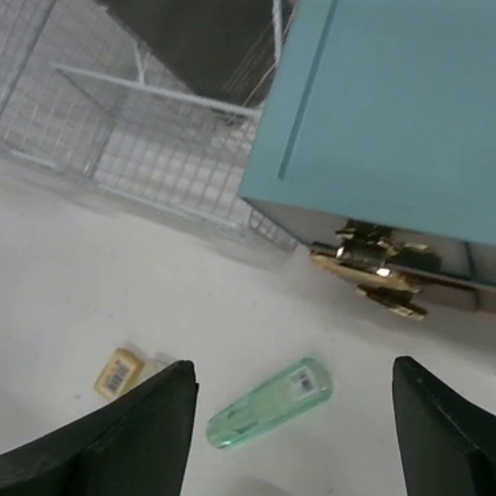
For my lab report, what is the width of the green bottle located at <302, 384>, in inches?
1.0 inches
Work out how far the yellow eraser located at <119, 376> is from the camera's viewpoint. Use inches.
13.8 inches
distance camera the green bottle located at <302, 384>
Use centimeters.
30.7 centimeters
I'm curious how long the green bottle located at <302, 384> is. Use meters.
0.087 meters
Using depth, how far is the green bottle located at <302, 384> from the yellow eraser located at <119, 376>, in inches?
5.2 inches
